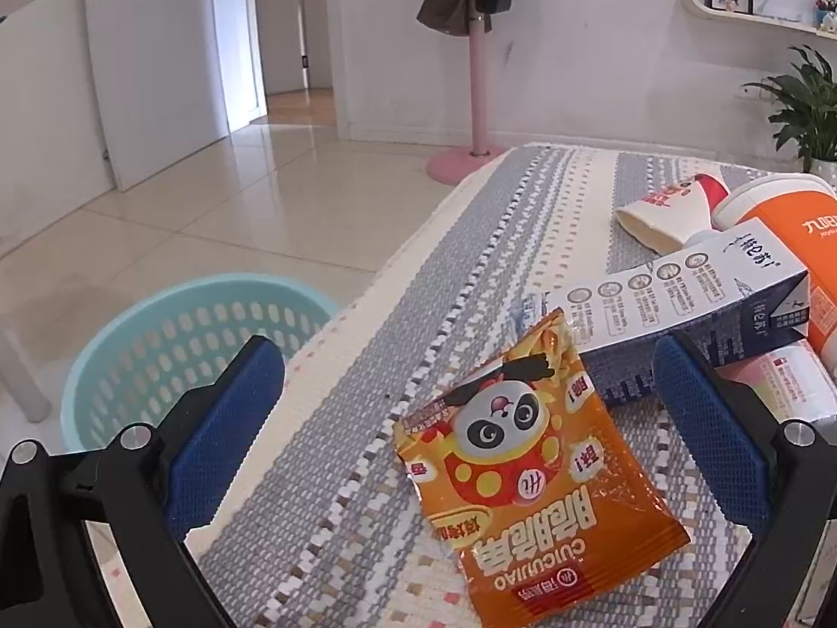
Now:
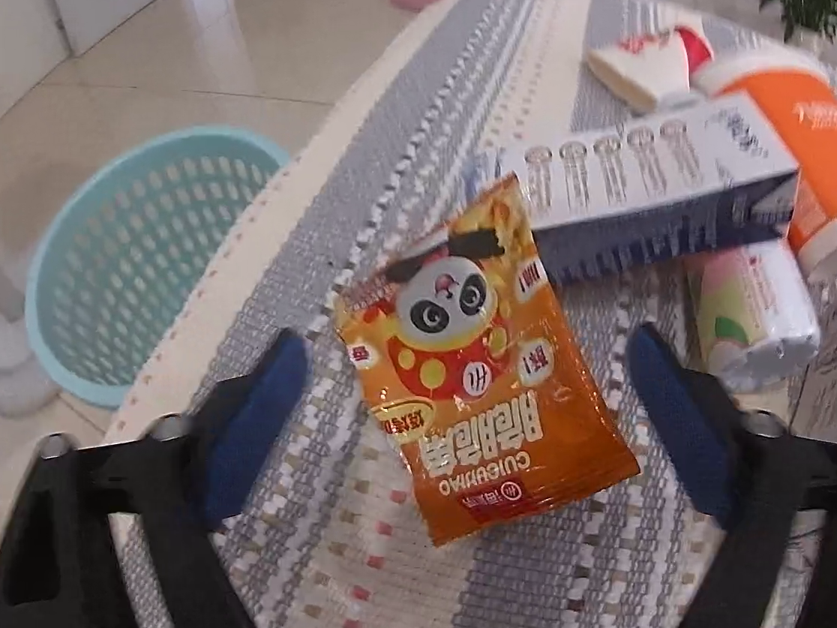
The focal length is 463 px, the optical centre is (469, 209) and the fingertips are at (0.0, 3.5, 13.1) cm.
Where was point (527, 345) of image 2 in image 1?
[578, 446]
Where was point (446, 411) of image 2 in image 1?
[502, 516]
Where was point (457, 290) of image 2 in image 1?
[511, 409]
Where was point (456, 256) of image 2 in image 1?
[510, 380]
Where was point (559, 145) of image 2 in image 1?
[598, 286]
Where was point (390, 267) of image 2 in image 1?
[447, 394]
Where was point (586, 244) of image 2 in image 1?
[626, 365]
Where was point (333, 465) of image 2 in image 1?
[386, 570]
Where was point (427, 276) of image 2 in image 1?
[483, 399]
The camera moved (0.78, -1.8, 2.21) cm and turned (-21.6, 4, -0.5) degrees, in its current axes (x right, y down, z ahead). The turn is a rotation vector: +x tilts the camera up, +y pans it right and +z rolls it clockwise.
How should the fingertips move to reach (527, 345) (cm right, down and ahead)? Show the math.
Same point in image 1: (578, 446)
Lens distortion: too large to triangulate
Estimated depth: about 13.5 cm
Right of the camera = (x - centre x) * depth / focal length = (527 - 469) * 13.5 / 463 = 1.7 cm
Down from the camera = (y - centre y) * depth / focal length = (345 - 209) * 13.5 / 463 = 4.0 cm
Offset = (right, down, depth) - fingertips = (1.7, 4.0, 13.5) - (0.0, 3.5, 13.1) = (1.7, 0.5, 0.4) cm
Between the fingers? yes
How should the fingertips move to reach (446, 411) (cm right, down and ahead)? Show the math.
Same point in image 1: (502, 516)
Lens distortion: too large to triangulate
Estimated depth: about 14.4 cm
Right of the camera: about -0.8 cm
Down from the camera: about 6.7 cm
Offset = (right, down, depth) - fingertips = (-0.8, 6.7, 14.4) - (0.0, 3.5, 13.1) = (-0.8, 3.2, 1.3) cm
Between the fingers? no
